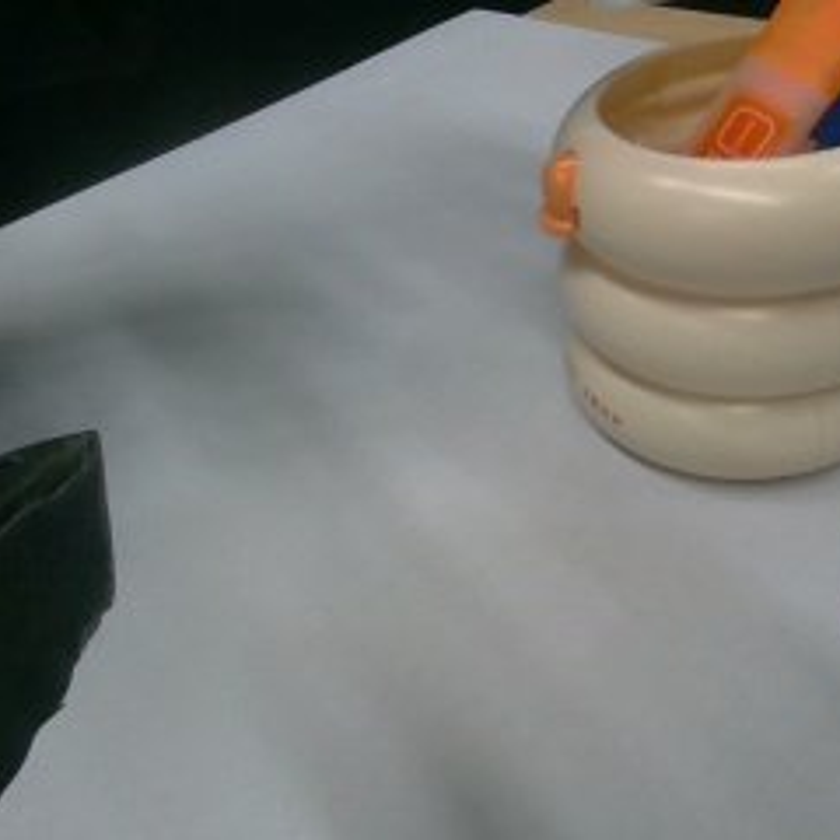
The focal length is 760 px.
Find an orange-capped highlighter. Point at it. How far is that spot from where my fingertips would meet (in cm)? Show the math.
Where the fingertips would meet: at (461, 463), depth ≈ 11.2 cm
Orange-capped highlighter: at (817, 40), depth ≈ 18.8 cm
Forward = object depth − fingertip depth = 18.8 − 11.2 = 7.6 cm
Right of the fingertips ≈ 9.5 cm
Down from the fingertips ≈ -10.1 cm
Total distance = √(forward² + right² + down²) = √(7.6² + 9.5² + (-10.1)²) = 15.8 cm
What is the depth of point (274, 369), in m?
0.315
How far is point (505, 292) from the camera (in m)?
0.319
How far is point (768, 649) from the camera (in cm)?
18.7
